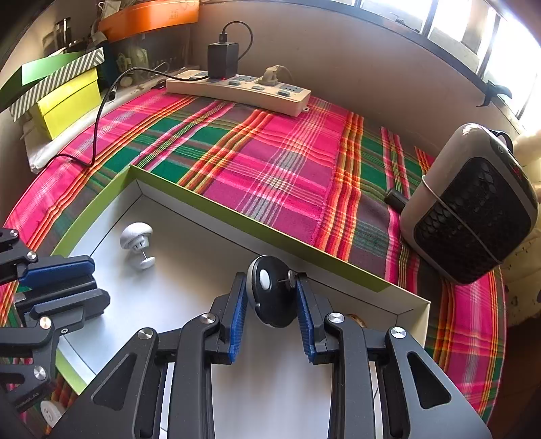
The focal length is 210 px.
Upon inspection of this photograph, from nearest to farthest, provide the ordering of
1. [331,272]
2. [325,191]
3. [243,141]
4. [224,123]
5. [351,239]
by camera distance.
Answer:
[331,272] → [351,239] → [325,191] → [243,141] → [224,123]

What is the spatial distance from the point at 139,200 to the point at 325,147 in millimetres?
212

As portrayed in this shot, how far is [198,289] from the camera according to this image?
0.412ft

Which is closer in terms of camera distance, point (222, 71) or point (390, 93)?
point (222, 71)

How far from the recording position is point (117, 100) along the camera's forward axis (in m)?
0.286

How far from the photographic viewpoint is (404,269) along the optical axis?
0.154m

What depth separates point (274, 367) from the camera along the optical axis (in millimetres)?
105

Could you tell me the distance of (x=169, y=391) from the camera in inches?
3.42

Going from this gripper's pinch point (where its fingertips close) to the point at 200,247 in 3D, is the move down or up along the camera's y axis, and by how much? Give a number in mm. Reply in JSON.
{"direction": "up", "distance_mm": 22}

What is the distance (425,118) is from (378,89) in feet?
0.367

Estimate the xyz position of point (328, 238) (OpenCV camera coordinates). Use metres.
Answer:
(0.048, 0.009, 0.162)

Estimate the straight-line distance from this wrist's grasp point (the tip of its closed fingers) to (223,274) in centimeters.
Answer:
3.2

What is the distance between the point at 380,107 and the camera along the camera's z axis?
0.326m

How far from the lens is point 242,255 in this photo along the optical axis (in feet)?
0.464

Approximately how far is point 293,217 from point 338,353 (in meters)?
0.119

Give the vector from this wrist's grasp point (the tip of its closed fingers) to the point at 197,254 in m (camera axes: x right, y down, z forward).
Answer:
(-0.050, -0.017, 0.009)

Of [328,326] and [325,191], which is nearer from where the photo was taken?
[328,326]

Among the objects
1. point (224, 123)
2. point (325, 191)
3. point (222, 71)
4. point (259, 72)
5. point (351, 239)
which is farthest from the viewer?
point (259, 72)

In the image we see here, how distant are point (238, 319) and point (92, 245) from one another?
0.133 m

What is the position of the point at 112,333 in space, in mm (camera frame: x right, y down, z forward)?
(-106, 72, 97)

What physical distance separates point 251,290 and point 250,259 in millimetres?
42

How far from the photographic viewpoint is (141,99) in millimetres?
281

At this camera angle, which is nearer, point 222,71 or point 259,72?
point 222,71

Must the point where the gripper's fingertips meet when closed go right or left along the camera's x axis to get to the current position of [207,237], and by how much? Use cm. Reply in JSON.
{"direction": "left", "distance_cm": 4.5}

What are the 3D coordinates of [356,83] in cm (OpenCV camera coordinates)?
(17.4, -28.5, 31.7)

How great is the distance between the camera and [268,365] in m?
0.105

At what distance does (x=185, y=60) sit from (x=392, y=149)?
1.776 ft
